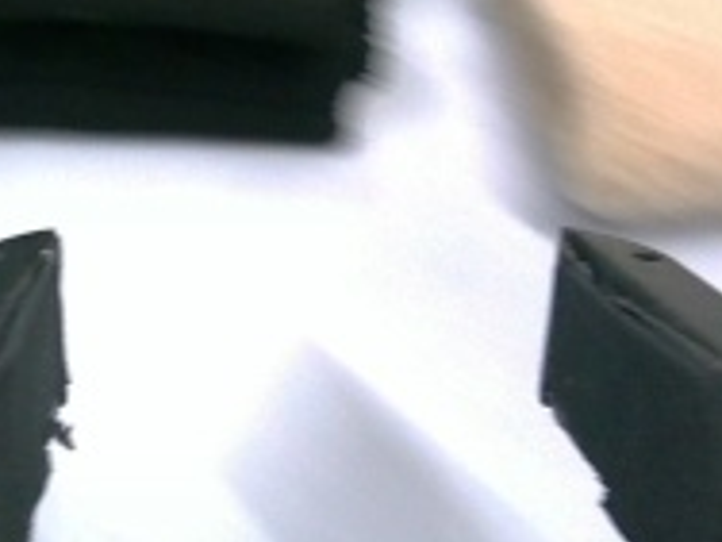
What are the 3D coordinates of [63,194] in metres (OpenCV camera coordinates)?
(-0.060, -0.015, 0.162)

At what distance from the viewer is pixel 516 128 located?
0.181m

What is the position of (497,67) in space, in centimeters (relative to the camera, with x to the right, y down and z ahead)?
(2.9, -4.5, 18.9)

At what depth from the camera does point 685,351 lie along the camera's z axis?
0.259 ft

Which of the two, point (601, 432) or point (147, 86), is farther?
point (147, 86)

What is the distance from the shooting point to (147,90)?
16.7 centimetres

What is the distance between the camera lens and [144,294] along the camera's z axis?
0.502 ft

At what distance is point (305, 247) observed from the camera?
0.162 meters

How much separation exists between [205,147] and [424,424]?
7.1 cm

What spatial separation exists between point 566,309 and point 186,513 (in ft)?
0.236

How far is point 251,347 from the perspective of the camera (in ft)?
0.493

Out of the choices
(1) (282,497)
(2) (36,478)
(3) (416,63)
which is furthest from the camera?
(3) (416,63)

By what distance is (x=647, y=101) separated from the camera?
0.158m

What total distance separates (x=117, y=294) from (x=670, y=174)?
0.103 meters

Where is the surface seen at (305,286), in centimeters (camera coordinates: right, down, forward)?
(-1.1, 0.3, 15.8)

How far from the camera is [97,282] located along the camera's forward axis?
0.503 feet

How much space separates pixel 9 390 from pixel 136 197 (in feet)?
0.315

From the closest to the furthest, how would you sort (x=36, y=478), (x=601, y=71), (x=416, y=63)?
(x=36, y=478)
(x=601, y=71)
(x=416, y=63)

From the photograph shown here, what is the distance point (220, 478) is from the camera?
138 mm

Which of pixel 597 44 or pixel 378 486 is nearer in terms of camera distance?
pixel 378 486

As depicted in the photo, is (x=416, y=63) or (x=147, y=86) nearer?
(x=147, y=86)

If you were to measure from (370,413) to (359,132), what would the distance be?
0.202ft

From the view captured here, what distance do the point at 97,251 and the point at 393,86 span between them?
7.3cm
